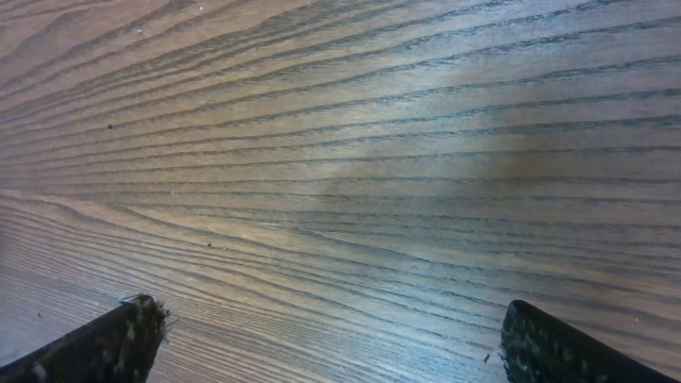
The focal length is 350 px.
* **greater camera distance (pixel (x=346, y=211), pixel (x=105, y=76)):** Pixel (x=105, y=76).
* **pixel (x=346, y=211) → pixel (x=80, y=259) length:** 22.9 cm.
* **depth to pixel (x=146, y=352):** 8.8 cm.
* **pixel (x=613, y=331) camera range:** 13.3 cm.
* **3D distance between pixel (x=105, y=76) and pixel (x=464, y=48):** 20.4 cm.
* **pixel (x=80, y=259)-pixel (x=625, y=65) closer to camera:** Pixel (x=625, y=65).
